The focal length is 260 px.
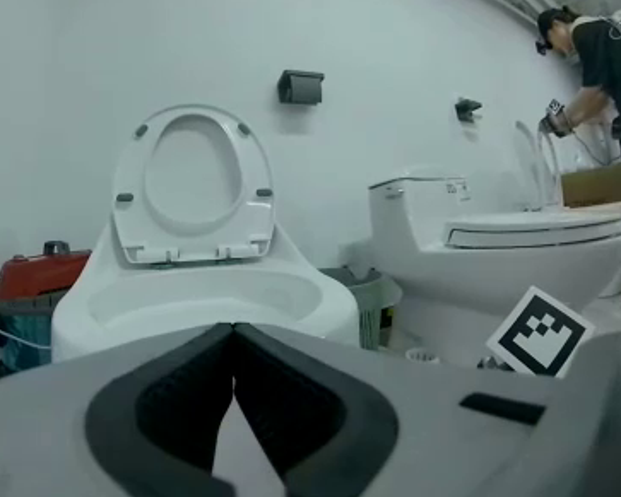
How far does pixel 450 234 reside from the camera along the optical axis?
0.717 metres

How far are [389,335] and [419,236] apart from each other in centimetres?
42.3

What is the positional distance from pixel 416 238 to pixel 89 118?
1214 mm

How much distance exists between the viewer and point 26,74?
1.346 feet

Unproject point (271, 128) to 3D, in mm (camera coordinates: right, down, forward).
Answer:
(-140, -475, 953)

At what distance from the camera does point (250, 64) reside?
888 millimetres

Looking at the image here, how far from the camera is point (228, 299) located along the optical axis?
1.616ft

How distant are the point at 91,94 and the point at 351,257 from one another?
4.134 feet

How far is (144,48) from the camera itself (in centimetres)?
69.2

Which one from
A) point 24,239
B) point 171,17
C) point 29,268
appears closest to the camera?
point 29,268

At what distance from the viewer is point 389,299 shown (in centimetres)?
92.4

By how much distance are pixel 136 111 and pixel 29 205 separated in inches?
21.92

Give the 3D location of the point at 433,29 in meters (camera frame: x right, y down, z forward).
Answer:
(0.918, -1.349, 1.350)

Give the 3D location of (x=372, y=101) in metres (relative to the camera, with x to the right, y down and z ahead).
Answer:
(0.329, -0.683, 1.147)

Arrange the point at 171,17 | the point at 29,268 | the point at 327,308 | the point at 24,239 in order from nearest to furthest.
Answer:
the point at 327,308 → the point at 29,268 → the point at 24,239 → the point at 171,17

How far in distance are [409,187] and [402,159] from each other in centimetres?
49.1

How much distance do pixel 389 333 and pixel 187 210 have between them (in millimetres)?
861

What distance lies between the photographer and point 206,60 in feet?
2.651

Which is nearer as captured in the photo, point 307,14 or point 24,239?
point 24,239

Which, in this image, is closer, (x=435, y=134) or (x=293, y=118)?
(x=293, y=118)

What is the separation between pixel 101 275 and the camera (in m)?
0.361

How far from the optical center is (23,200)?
1.754ft

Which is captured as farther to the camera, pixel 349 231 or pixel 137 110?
pixel 349 231
